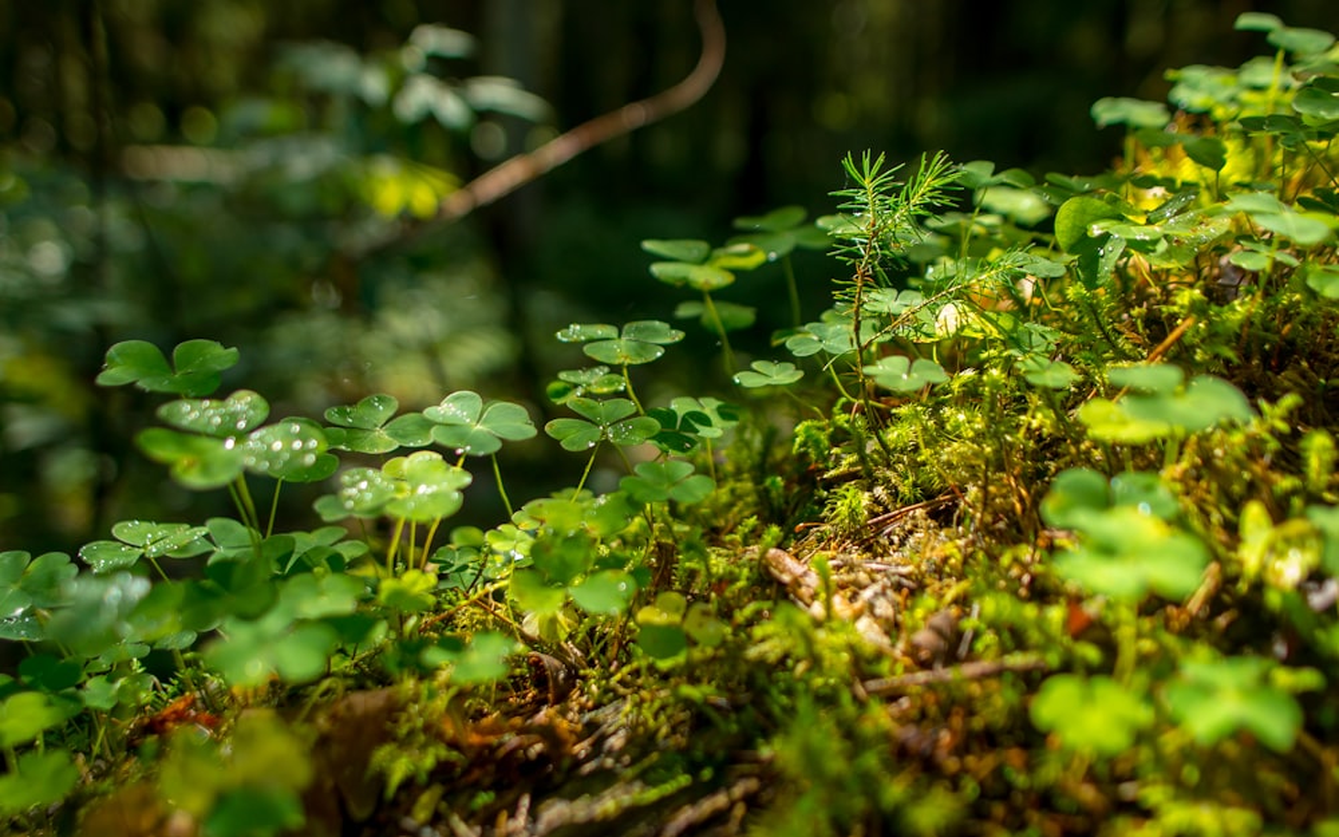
Looking at this photo, what's the depth of the clover leaf at x=243, y=453? Give it in centimeters. Number only.

20.0

I'm curious how long the green leaf at x=158, y=371 is. Give it in centimeters. Number only.

3.1

Estimate the physical length of the clover leaf at x=243, y=453 from the picture. Give it in centimeters. Number only.

3.9

Can you see whether the thin plant stem at x=722, y=332 or the green leaf at x=158, y=371 is farther from the camera?

thin plant stem

